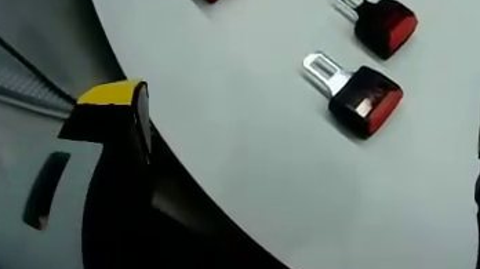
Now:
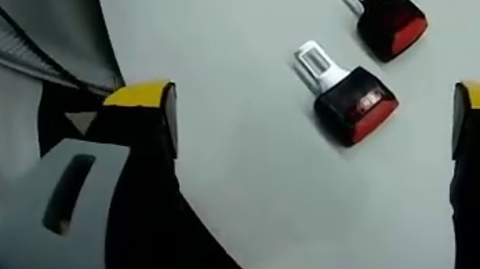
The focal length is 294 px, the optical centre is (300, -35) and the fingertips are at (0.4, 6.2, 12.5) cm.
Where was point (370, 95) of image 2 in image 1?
[378, 90]
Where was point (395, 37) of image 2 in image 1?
[390, 36]
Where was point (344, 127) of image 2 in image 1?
[359, 122]
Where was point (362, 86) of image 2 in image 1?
[369, 83]
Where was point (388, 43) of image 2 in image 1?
[385, 42]
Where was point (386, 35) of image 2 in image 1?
[382, 35]
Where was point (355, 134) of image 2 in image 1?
[370, 126]
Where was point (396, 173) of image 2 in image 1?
[413, 156]
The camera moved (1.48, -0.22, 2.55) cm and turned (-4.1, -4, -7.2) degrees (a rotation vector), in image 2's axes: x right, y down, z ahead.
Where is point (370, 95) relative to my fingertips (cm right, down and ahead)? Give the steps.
Same point in image 1: (378, 90)
Lens distortion: significant, but it mostly cancels in the depth
With the camera's turn undone = (378, 90) rotated by (4.1, 4, 7.2) degrees = (383, 78)
Disparity in y = 78 - 95 = -17 px
Pixels from centre = 78 - (-35) = 113 px
Depth = (focal length · move down - pixels from centre · move ahead) / disparity = (294 · (-0.22) - 113 · 2.55) / (-17) = (-64.68 - 288.15) / (-17) = -352.83 / (-17) = 20.8 cm
Right of the camera ≈ 5.4 cm
Down from the camera ≈ 10.2 cm
From the fingertips = (right, down, depth) - fingertips = (5.4, 10.2, 20.8) - (0.4, 6.2, 12.5) = (5.0, 4.0, 8.3) cm
Between the fingers? no
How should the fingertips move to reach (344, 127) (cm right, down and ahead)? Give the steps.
Same point in image 1: (359, 122)
Lens distortion: significant, but it mostly cancels in the depth
With the camera's turn undone = (359, 122) rotated by (4.1, 4, 7.2) degrees = (360, 105)
Disparity in y = 105 - 127 = -22 px
Pixels from centre = 105 - (-35) = 140 px
Depth = (focal length · move down - pixels from centre · move ahead) / disparity = (294 · (-0.22) - 140 · 2.55) / (-22) = (-64.68 - 357) / (-22) = -421.68 / (-22) = 19.2 cm
Right of the camera ≈ 3.2 cm
Down from the camera ≈ 12.0 cm
From the fingertips = (right, down, depth) - fingertips = (3.2, 12.0, 19.2) - (0.4, 6.2, 12.5) = (2.8, 5.8, 6.7) cm
Between the fingers? no
